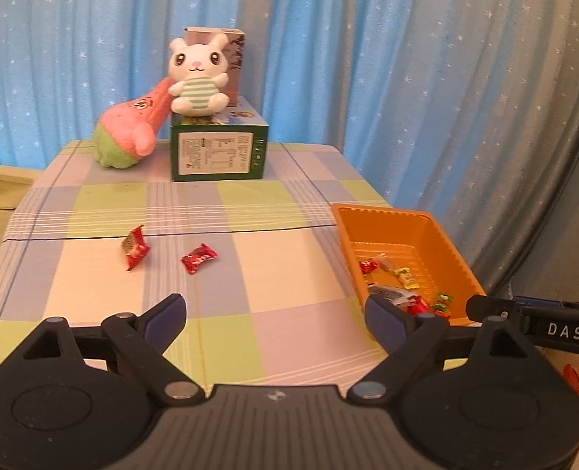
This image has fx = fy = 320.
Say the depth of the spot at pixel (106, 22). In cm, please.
68 cm.

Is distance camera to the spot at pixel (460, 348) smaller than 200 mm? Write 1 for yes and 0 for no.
1

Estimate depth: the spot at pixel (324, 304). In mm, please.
461 mm.

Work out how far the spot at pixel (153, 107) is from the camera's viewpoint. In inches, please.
26 in.

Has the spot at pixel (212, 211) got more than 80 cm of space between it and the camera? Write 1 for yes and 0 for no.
0

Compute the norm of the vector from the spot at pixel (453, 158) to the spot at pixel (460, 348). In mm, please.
1164 mm.

